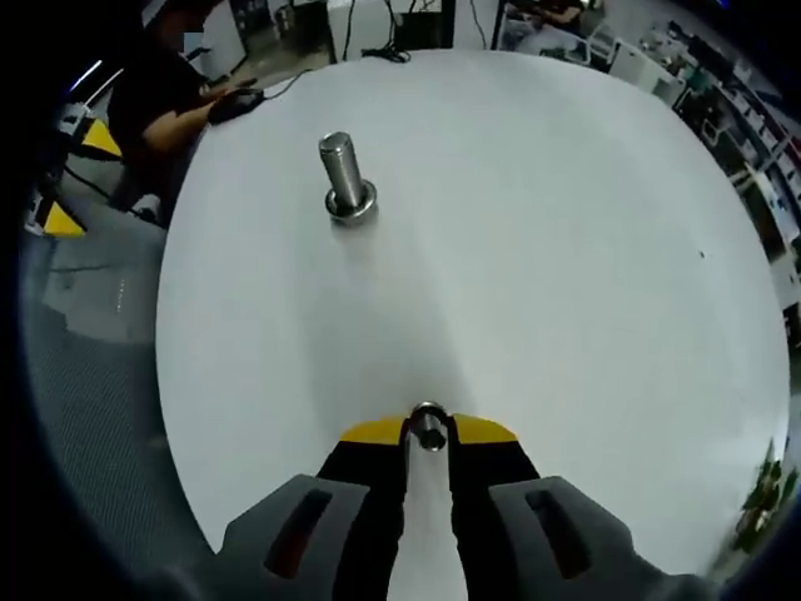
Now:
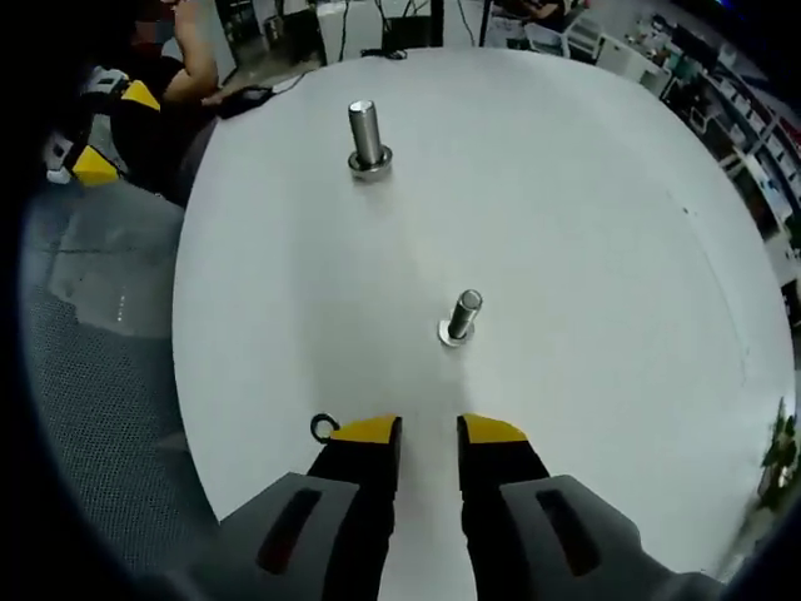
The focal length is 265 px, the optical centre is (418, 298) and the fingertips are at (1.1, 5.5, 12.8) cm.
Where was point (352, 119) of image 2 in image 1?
[324, 158]
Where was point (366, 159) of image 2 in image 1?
[345, 200]
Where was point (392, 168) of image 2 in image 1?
[378, 206]
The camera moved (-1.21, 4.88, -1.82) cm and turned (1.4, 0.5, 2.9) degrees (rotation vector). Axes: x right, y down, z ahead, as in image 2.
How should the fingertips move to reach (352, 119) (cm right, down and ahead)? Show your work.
Match in image 1: (324, 158)
Lens distortion: too large to triangulate
Depth by eye ≈ 14.8 cm
Right of the camera ≈ -4.5 cm
Down from the camera ≈ -12.3 cm
From the fingertips = (right, down, depth) - fingertips = (-4.5, -12.3, 14.8) - (1.1, 5.5, 12.8) = (-5.6, -17.8, 2.0) cm
Between the fingers? no
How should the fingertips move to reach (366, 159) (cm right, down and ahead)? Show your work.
Match in image 1: (345, 200)
Lens distortion: too large to triangulate
Depth by eye ≈ 18.2 cm
Right of the camera ≈ -4.0 cm
Down from the camera ≈ -10.7 cm
From the fingertips = (right, down, depth) - fingertips = (-4.0, -10.7, 18.2) - (1.1, 5.5, 12.8) = (-5.1, -16.2, 5.4) cm
Between the fingers? no
